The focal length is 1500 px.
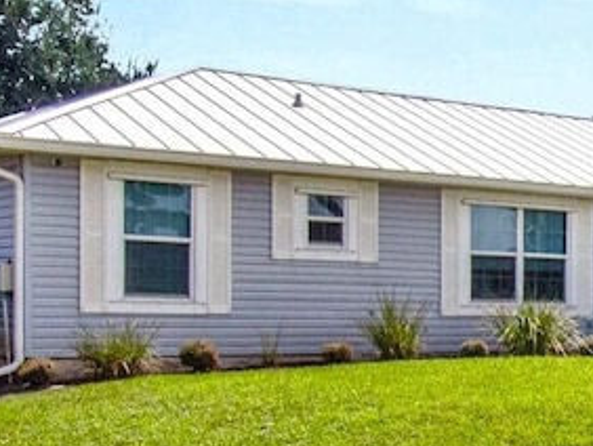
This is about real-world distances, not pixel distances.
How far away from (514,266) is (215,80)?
15.6 ft

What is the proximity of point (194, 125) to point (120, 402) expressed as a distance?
5430mm

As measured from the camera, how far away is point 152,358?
16483 mm

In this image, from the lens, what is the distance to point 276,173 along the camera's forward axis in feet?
58.4

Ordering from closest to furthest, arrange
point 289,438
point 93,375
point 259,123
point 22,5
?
point 289,438
point 93,375
point 259,123
point 22,5

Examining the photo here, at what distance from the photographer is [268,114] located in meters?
19.4

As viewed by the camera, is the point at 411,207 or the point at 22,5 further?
the point at 22,5

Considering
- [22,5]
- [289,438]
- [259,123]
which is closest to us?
[289,438]

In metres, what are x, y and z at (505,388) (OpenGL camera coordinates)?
(1.77, -1.40, -12.61)

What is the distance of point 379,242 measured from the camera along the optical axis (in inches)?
733

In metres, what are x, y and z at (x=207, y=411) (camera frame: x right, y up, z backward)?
(-0.73, -1.54, -12.46)

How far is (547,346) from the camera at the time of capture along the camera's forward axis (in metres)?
18.1

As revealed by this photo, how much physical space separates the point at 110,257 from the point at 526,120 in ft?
29.4

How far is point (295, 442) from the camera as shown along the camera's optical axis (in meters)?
11.2

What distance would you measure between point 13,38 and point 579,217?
1723 cm

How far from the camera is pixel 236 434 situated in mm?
11571

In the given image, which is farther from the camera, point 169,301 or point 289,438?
point 169,301

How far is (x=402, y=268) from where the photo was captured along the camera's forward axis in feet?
61.8

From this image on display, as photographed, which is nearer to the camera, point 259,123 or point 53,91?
point 259,123

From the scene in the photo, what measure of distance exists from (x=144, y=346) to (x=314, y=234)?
296 cm

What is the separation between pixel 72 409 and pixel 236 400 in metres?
1.49

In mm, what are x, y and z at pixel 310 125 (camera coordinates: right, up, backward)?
(178, 1265, -19411)

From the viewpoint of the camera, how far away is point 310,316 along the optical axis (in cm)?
1809
